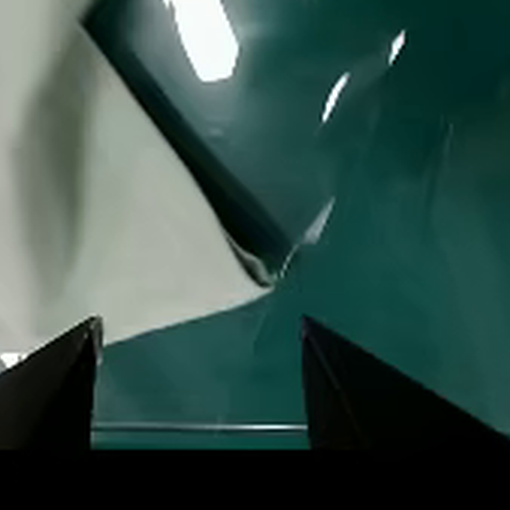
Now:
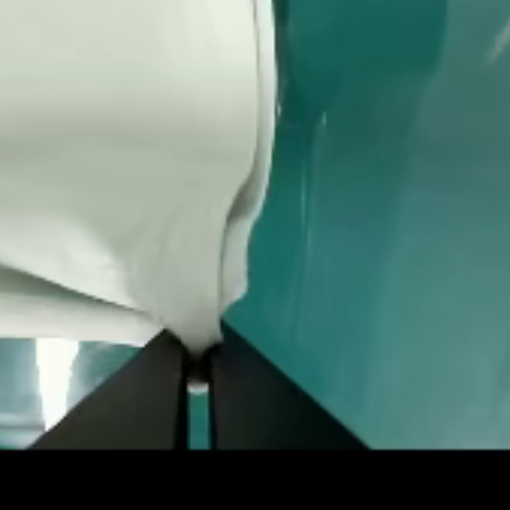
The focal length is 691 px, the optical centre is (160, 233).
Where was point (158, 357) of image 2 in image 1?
on the gripper
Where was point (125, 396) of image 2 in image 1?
on the gripper
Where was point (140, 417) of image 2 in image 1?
on the gripper
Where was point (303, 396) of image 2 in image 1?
on the gripper
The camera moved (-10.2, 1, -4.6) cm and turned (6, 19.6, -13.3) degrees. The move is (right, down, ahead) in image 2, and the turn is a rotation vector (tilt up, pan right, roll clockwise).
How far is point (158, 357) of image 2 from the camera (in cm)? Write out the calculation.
Match in image 1: it moves with the camera, so can't triangulate
Depth ≈ 14.0 cm
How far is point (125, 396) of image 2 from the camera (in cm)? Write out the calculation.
Match in image 1: it moves with the camera, so can't triangulate
Depth ≈ 12.1 cm
